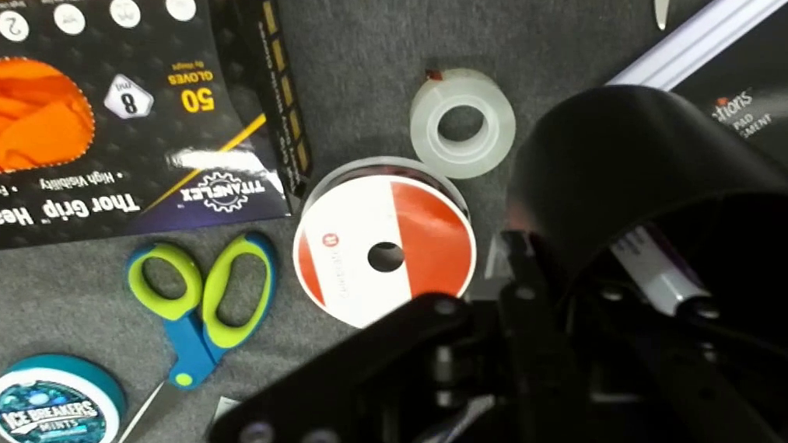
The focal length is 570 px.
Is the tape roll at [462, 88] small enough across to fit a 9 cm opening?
yes
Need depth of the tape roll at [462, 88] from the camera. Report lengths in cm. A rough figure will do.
29 cm
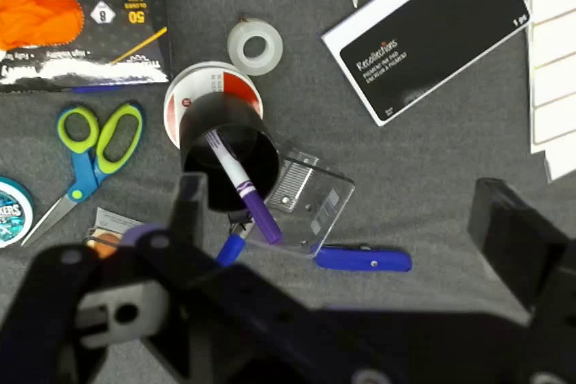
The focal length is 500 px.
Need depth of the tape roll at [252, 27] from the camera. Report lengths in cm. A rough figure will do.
49 cm
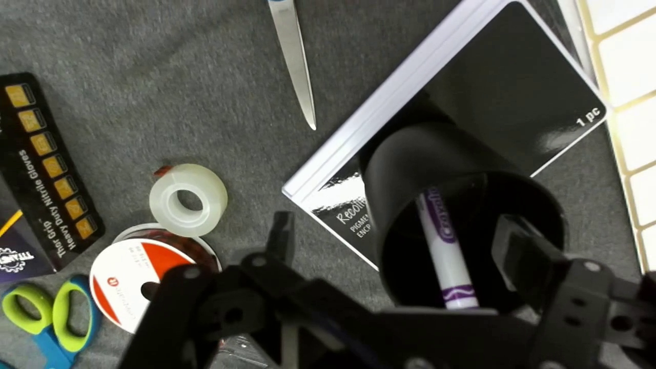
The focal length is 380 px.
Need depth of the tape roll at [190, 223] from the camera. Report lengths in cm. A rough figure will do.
29 cm
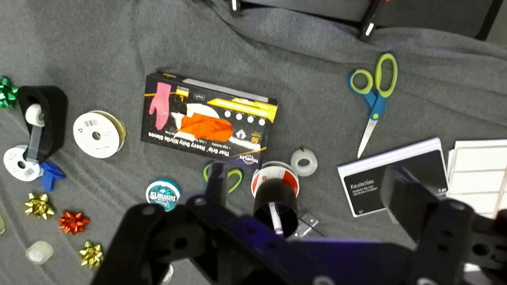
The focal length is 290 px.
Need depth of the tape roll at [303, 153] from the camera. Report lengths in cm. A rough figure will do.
59 cm
